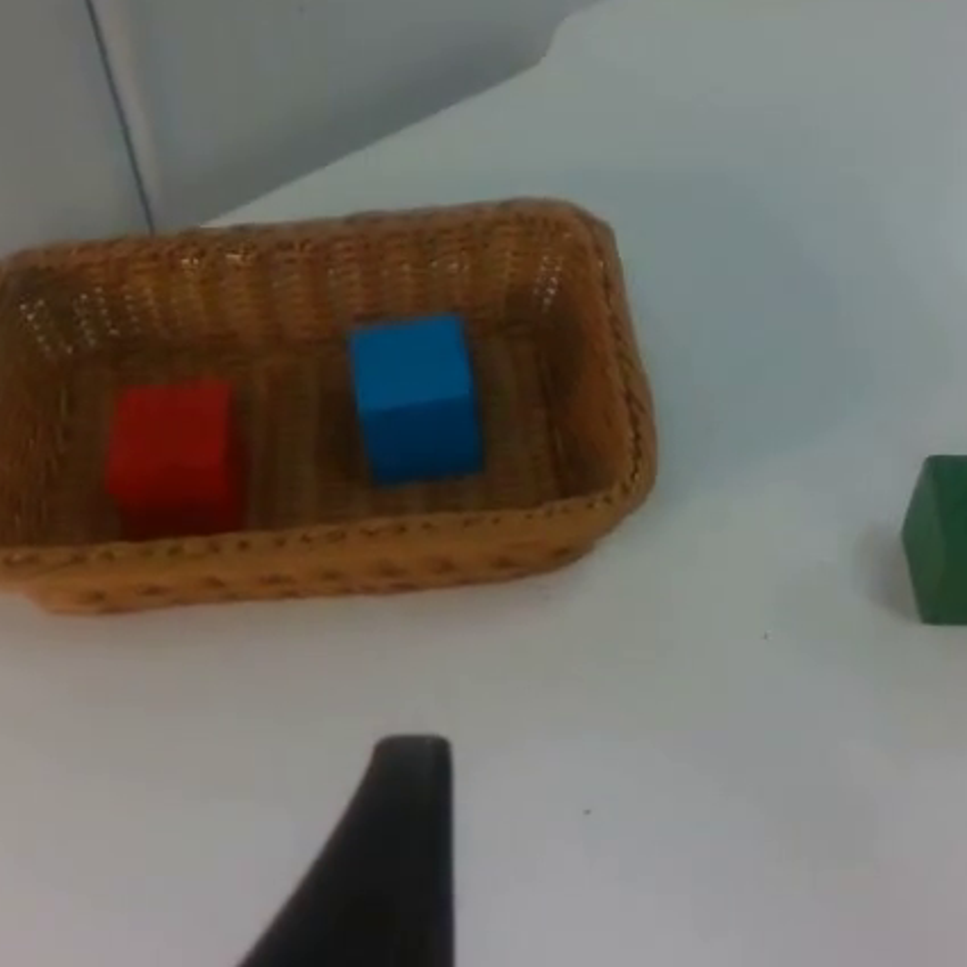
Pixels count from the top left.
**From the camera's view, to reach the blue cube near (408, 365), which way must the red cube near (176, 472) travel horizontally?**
right

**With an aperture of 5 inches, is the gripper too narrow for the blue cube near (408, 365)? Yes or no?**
No

